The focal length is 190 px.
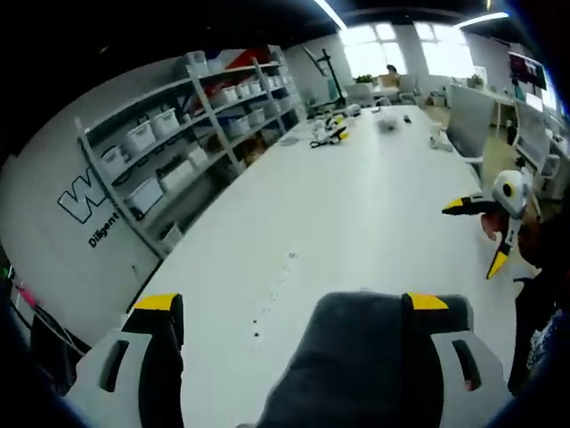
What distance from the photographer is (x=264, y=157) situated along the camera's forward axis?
123.1 cm

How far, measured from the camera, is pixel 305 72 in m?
4.47

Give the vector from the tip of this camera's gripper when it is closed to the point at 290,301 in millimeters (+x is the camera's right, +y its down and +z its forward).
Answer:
(8, 146, 266)

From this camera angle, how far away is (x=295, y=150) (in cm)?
112.4

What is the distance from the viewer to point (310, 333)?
1.012 feet

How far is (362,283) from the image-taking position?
0.36m

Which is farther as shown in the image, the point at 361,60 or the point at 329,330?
the point at 361,60

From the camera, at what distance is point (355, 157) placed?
2.608 feet

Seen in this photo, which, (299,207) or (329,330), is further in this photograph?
(299,207)

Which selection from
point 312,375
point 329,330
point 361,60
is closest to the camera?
point 312,375

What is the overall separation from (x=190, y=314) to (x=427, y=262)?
63.3cm

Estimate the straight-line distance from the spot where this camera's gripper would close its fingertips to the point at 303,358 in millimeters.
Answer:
261

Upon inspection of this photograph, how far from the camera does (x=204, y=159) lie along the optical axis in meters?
2.32

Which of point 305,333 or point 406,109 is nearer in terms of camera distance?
point 305,333

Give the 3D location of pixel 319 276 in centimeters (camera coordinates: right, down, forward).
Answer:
(7.2, 14.6, 41.6)

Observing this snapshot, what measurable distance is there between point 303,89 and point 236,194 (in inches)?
214.44

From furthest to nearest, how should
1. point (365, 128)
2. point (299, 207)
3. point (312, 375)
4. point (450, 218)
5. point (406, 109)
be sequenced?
1. point (406, 109)
2. point (365, 128)
3. point (299, 207)
4. point (450, 218)
5. point (312, 375)

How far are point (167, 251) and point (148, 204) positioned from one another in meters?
0.56

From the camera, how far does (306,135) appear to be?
132.0cm

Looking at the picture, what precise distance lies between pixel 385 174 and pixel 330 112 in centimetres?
115.4

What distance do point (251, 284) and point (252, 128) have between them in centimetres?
290.1

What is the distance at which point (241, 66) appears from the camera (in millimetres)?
3186

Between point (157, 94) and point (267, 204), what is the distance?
203.4cm

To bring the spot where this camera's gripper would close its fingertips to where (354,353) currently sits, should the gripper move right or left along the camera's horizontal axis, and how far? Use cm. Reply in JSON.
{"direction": "right", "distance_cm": 11.9}

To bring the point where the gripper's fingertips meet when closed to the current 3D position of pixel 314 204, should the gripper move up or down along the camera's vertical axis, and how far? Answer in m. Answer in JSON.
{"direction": "up", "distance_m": 0.081}

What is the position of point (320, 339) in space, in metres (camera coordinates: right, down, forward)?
(0.059, 0.233, 0.292)

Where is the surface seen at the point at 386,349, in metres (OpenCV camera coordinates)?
(0.170, 0.234, 0.229)
